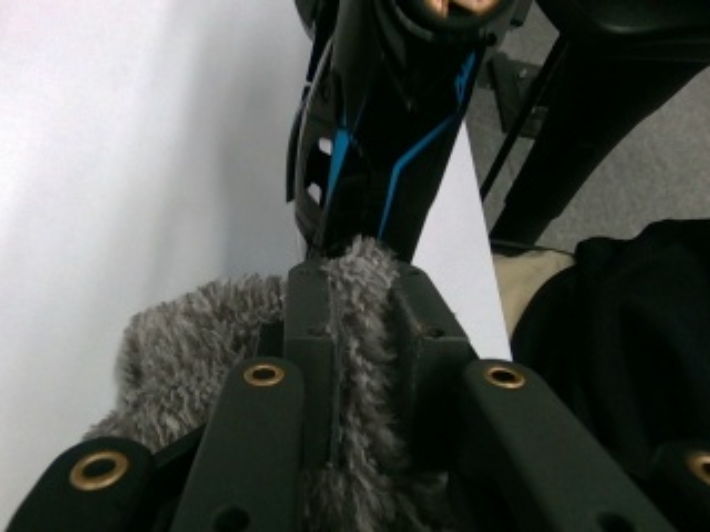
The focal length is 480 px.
1. Depth to the soft grey fuzzy cloth at column 207, row 342, please. (Unit: centimetres) Round it. Number only.
12
2. Where along the depth axis is the spot at pixel column 691, row 89, counting from the camera in centimetres? Round it. Number only.
163
3. Distance of the spot at pixel column 118, row 242 from camera < 7 cm?
No
4. Give me the range from the camera to the spot at pixel column 5, row 353. (Unit: centimetres) Round it. Number only.
15
5. For this image, is the spot at pixel column 16, row 43 less than 40 cm away from the camera?
Yes
